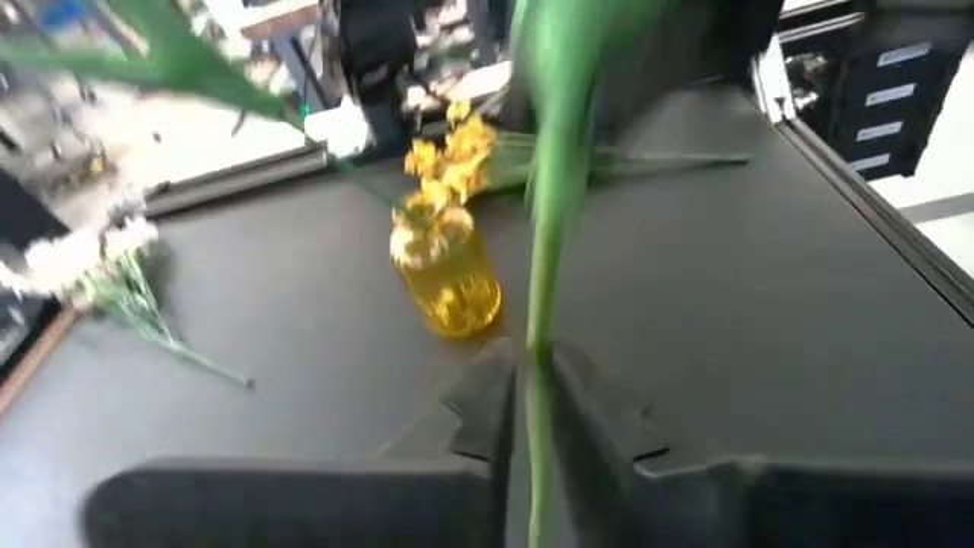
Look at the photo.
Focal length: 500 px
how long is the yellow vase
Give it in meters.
0.104 m or so.
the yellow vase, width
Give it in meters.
I'd say 0.056 m.
